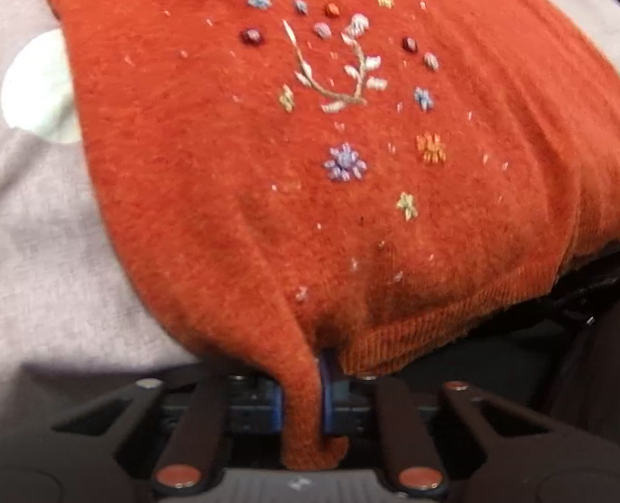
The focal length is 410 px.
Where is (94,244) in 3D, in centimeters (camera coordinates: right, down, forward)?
(-7.3, -0.2, 12.7)

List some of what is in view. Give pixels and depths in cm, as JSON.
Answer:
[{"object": "fuzzy orange knitted sweater", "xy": [294, 168], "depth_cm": 15.3}]

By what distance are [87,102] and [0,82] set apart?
4.7cm

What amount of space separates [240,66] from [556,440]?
0.169 meters

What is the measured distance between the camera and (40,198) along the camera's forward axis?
12.2cm

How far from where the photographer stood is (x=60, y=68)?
0.139m

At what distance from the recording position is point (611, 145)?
0.244 meters

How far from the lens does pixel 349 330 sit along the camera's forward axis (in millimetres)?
153

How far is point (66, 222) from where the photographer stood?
124mm

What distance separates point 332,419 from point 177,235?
0.075m

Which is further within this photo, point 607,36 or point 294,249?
point 607,36

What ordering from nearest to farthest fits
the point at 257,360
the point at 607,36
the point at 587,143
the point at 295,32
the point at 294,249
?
the point at 257,360 < the point at 294,249 < the point at 295,32 < the point at 587,143 < the point at 607,36

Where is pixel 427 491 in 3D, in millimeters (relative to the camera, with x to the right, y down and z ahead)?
(19, 39, 57)

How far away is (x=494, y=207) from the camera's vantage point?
0.613 ft

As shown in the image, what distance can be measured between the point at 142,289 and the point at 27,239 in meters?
0.046

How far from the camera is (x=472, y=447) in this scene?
70 mm

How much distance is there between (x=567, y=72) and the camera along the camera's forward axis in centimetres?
26.1

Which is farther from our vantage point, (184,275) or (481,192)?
(481,192)
